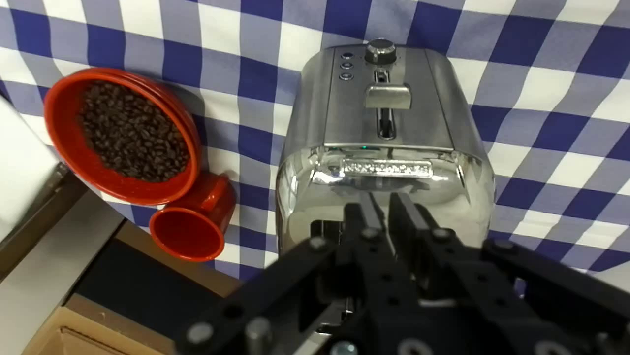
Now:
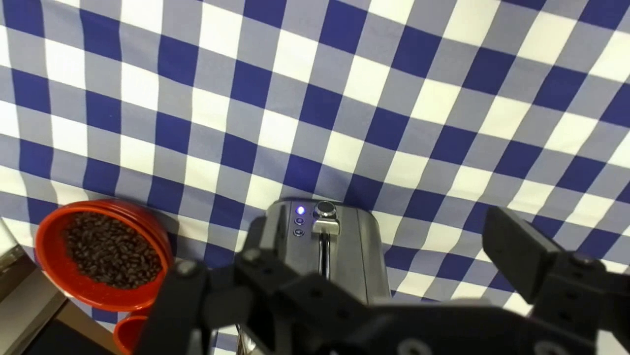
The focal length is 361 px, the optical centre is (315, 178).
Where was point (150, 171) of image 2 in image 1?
[160, 34]
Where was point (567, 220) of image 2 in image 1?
out of view
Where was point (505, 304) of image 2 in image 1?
[627, 182]
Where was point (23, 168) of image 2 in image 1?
[22, 47]
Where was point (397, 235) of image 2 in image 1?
[480, 90]
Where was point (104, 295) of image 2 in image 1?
[133, 189]
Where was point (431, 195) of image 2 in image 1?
[532, 22]
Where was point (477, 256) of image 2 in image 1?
[595, 113]
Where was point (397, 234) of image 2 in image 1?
[480, 89]
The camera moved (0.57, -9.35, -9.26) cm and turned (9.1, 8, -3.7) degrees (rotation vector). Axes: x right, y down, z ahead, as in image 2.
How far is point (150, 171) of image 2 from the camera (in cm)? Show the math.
In image 1: (160, 34)
Lens distortion: small
Corrected for the turn = (160, 34) rotated by (-9.1, -8, 3.7) degrees = (115, 78)
Parallax in y = 78 - 171 = -93 px
Pixels from centre = 78 - 178 = -100 px
Depth = (focal length * move down - pixels from centre * move ahead) / parallax = (361 * (-9.35) - (-100) * (-9.26)) / (-93) = (-3375.35 - 926) / (-93) = -4301.35 / (-93) = 46.3 cm
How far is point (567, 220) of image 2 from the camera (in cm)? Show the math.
In image 1: out of view, so can't triangulate
Estimated depth ~ 46.5 cm
